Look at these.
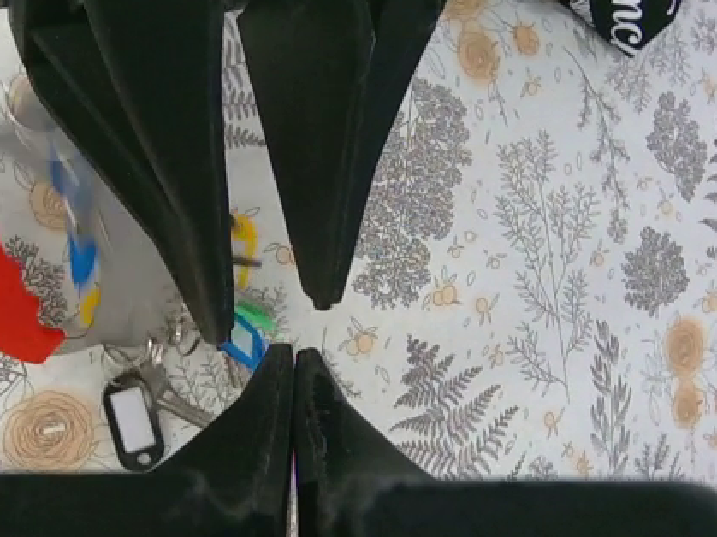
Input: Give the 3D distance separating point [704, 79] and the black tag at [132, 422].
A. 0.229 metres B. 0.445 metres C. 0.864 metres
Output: B
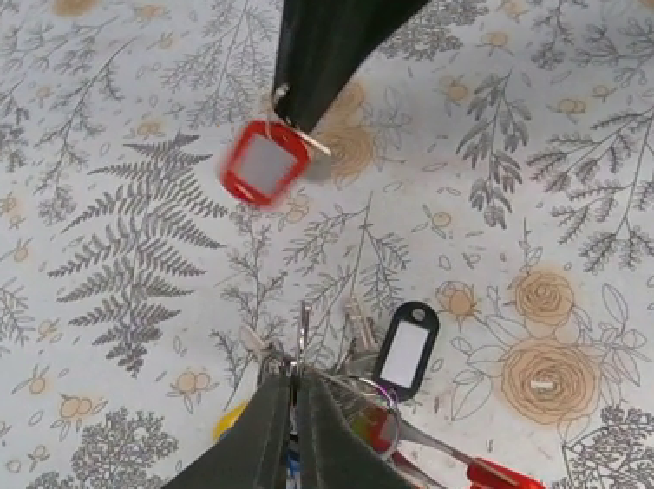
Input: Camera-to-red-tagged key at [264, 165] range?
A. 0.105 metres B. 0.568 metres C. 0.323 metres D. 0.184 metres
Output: D
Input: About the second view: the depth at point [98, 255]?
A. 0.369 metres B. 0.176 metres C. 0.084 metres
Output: A
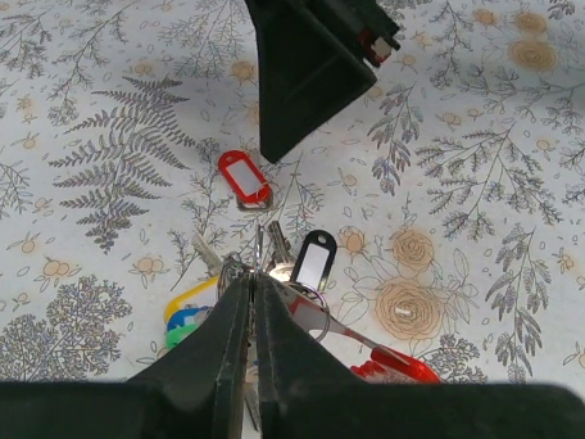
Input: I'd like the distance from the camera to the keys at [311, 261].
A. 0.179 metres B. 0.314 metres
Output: B
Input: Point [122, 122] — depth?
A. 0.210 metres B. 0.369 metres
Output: B
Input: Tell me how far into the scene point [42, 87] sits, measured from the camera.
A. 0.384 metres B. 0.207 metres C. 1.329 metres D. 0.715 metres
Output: A
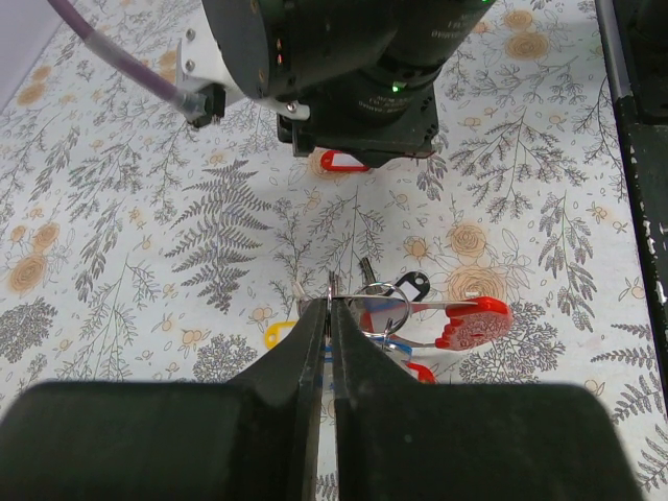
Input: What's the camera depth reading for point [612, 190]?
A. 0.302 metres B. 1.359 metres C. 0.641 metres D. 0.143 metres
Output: A
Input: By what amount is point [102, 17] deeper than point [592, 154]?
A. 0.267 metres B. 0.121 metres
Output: A
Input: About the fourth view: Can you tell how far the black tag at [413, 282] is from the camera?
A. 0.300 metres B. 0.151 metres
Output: A
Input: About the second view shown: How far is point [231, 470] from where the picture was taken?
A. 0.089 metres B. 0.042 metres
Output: A
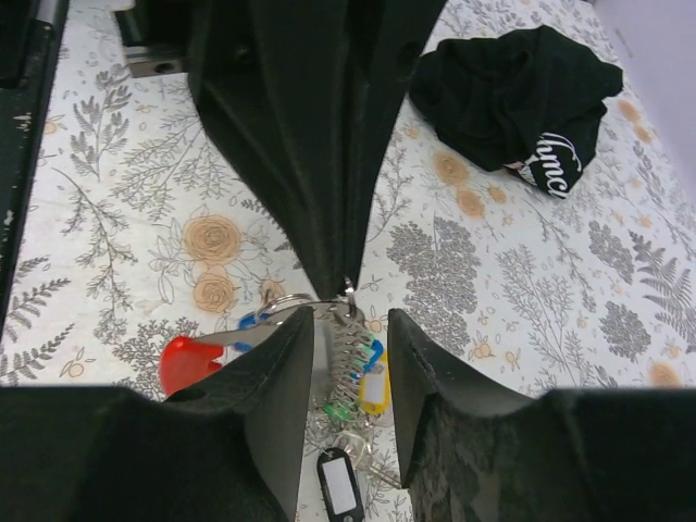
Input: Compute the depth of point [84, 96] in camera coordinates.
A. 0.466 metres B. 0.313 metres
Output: B
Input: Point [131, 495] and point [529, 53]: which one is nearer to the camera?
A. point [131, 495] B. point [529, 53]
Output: A
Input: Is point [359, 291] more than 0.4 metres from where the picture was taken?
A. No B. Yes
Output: A
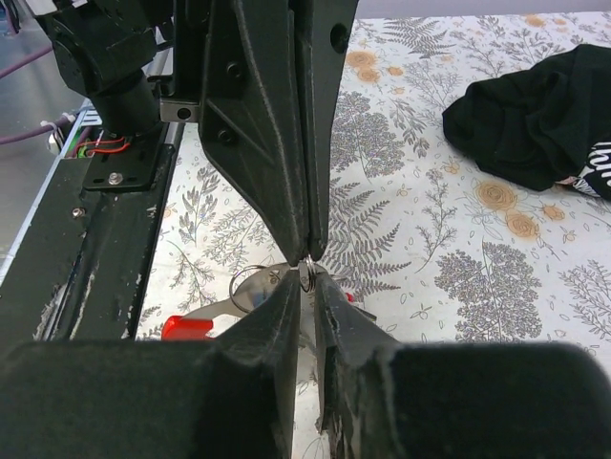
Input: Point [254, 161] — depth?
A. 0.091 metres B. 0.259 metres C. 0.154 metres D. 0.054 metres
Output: C
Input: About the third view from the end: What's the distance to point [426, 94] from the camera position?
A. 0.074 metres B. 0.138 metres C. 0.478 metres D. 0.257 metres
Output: D
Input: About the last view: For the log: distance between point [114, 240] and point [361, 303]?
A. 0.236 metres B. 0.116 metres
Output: A
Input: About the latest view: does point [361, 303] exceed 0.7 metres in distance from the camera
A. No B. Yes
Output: A
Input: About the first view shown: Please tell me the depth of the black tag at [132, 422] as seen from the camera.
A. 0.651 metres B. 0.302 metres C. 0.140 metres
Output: B
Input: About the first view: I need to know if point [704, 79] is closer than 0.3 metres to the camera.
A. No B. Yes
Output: A
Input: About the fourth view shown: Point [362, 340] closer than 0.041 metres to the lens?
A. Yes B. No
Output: B
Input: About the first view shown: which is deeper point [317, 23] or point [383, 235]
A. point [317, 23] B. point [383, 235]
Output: B
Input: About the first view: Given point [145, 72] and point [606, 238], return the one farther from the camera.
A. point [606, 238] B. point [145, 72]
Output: A
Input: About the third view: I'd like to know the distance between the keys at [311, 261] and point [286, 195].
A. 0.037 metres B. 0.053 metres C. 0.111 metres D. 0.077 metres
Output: B
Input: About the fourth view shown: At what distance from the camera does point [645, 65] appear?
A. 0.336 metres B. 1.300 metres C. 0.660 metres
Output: A
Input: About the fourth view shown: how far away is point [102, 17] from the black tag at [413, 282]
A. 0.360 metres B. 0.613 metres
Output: B
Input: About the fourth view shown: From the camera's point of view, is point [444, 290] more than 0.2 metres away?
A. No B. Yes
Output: B
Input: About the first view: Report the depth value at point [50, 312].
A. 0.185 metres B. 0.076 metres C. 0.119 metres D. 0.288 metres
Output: D
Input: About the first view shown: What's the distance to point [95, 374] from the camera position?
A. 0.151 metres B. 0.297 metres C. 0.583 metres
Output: B
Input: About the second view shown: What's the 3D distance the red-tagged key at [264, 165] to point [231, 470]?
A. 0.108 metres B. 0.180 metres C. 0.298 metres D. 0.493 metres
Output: A
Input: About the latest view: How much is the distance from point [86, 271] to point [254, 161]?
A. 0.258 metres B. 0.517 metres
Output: A
